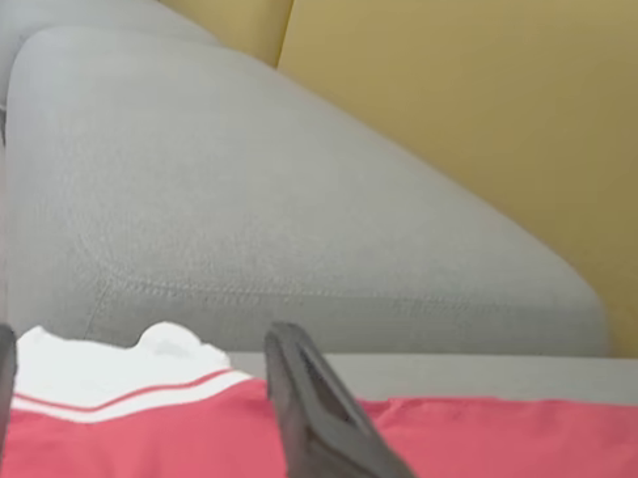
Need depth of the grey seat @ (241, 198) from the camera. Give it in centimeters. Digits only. 60.9
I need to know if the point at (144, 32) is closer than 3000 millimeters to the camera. Yes
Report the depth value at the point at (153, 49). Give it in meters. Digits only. 1.162
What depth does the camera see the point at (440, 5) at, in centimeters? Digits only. 110.0
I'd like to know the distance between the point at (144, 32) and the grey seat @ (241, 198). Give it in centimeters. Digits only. 97.8
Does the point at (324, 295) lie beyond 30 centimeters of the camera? Yes
